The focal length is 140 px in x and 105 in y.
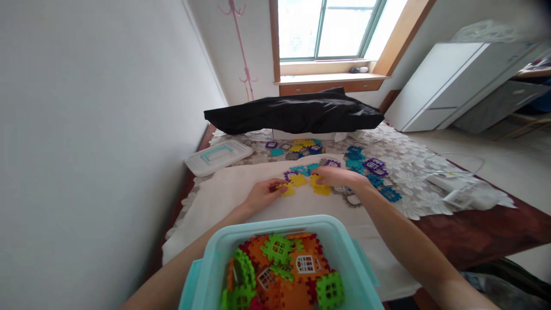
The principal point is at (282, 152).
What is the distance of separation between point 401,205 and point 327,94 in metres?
0.616

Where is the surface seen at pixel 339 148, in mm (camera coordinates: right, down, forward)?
(256, -23, 611)

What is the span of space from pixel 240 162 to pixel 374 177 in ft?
1.618

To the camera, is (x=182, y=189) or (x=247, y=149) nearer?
(x=182, y=189)

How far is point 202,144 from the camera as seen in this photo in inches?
26.03

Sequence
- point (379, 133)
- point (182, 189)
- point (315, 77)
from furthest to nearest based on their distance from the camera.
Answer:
point (315, 77), point (379, 133), point (182, 189)

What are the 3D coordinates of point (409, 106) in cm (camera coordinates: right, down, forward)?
(176.6, -85.7, 189.0)

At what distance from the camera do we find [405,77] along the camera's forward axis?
179.5 cm

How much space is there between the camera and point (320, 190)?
43.4 cm

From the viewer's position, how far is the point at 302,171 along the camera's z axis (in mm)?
494

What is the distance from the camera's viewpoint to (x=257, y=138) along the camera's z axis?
0.684 metres

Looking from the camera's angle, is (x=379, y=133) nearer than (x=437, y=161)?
No

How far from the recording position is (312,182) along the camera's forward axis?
0.433m

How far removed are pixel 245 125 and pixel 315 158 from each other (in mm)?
340

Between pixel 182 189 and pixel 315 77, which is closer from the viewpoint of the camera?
pixel 182 189

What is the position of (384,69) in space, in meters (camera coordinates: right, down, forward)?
(1.384, -1.481, 1.837)

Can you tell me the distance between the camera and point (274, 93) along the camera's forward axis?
1.685 m

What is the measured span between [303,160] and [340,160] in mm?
142

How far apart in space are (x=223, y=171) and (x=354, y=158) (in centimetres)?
51.4

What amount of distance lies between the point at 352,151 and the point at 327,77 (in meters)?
1.805

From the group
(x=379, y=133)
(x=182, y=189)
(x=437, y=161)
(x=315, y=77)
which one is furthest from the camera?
(x=315, y=77)

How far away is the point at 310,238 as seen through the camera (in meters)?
0.317

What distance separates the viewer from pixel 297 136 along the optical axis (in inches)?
26.14
